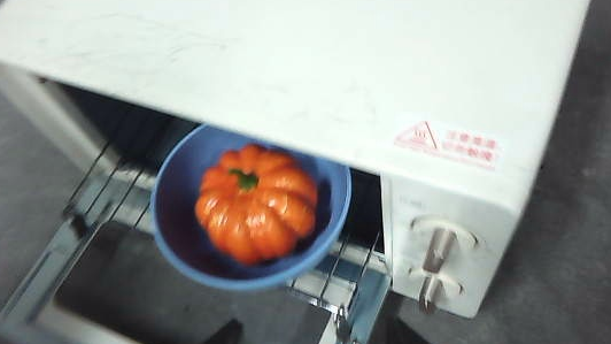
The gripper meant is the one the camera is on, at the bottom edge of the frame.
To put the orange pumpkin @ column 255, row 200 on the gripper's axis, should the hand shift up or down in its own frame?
Down.
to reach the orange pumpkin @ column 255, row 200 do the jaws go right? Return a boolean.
False
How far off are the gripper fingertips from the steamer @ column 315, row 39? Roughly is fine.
21cm.
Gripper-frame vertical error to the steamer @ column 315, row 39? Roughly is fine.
Up 6cm.
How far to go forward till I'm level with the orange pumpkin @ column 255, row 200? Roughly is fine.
20cm.
